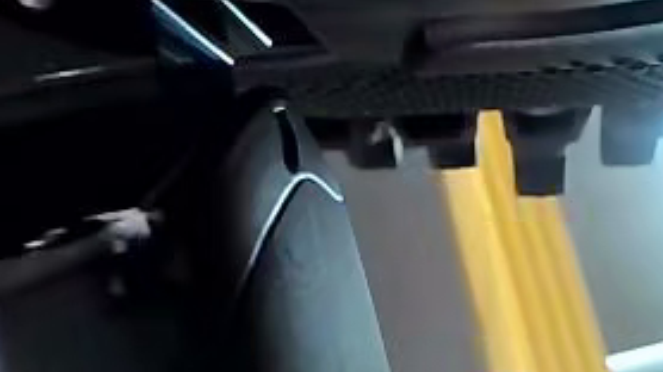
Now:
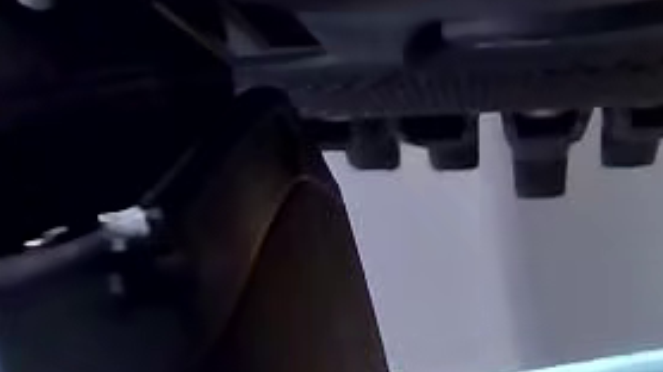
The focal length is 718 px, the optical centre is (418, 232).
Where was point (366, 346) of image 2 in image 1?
on the gripper
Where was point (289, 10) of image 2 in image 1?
on the gripper
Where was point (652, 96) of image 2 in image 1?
on the gripper
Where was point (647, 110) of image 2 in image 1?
on the gripper
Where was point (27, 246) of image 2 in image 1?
on the gripper
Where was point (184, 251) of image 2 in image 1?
on the gripper
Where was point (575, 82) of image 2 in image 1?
on the gripper
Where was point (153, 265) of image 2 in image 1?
on the gripper
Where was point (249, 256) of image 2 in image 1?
on the gripper
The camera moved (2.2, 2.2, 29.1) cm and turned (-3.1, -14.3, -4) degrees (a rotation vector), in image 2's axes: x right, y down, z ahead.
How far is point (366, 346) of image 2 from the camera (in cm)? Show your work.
Same point in image 1: it moves with the camera, so can't triangulate
Estimated depth ≈ 8.8 cm
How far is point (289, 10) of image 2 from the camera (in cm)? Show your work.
Same point in image 1: it moves with the camera, so can't triangulate
Estimated depth ≈ 6.4 cm
